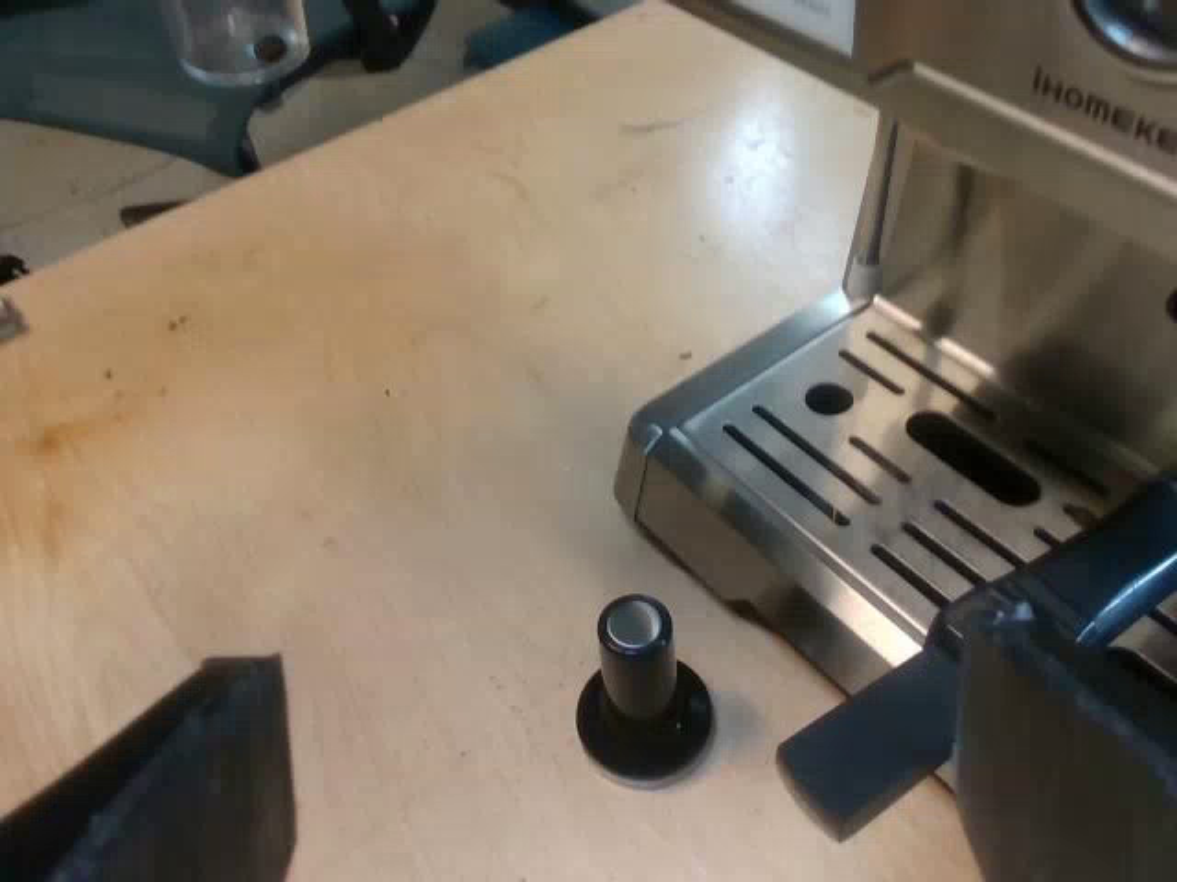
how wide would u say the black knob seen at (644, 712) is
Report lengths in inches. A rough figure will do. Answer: 2 in.
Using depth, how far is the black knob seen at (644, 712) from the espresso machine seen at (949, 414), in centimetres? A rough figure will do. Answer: 17 cm.
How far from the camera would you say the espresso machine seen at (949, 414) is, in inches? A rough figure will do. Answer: 17 in.
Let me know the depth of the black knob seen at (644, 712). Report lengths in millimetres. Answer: 389 mm.
